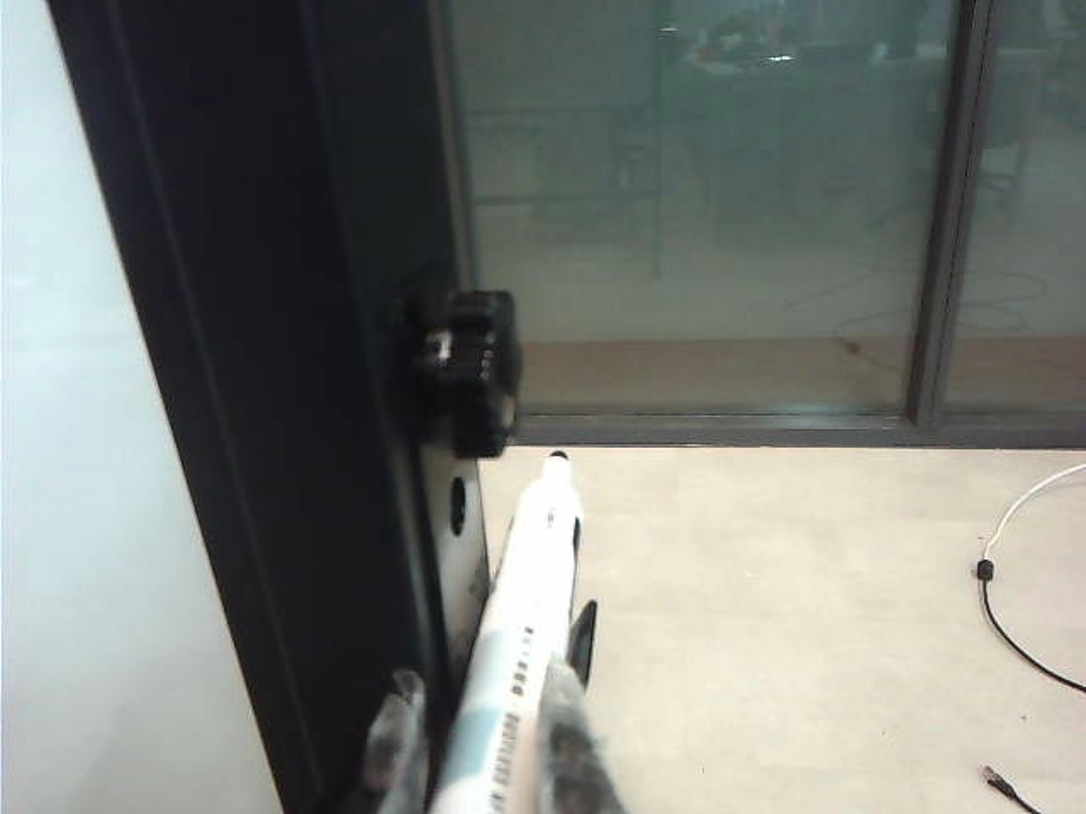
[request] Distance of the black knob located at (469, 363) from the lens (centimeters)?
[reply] About 9.2 centimeters from the camera.
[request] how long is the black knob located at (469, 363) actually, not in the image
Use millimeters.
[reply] Roughly 21 millimeters.
